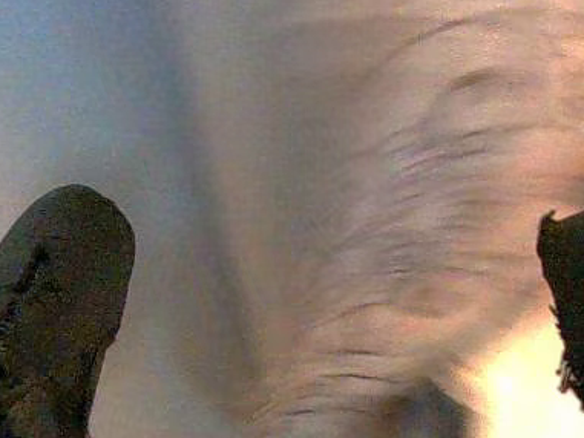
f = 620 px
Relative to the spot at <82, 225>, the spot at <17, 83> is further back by 243 millimeters.
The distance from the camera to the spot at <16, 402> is 64 millimeters.
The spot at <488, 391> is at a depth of 259 millimeters.
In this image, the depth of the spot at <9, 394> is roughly 64 millimeters.
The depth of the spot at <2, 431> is 63 millimeters.
